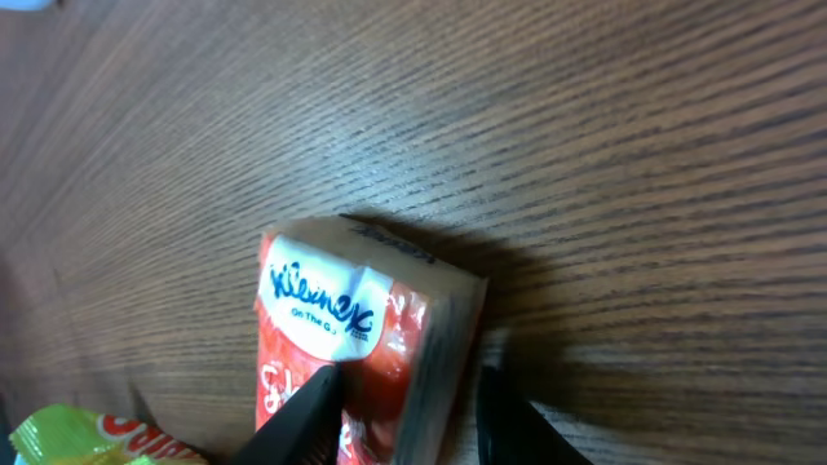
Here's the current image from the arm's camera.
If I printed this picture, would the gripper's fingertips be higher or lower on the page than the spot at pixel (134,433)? The gripper's fingertips are higher in the picture.
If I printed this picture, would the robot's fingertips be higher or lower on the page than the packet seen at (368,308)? In the picture, the robot's fingertips appear lower than the packet seen at (368,308).
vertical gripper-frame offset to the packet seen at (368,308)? 2.0cm up relative to the gripper axis.
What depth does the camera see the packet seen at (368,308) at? Looks like 8.8cm.
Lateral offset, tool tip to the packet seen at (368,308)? From here, 0.8cm to the left.
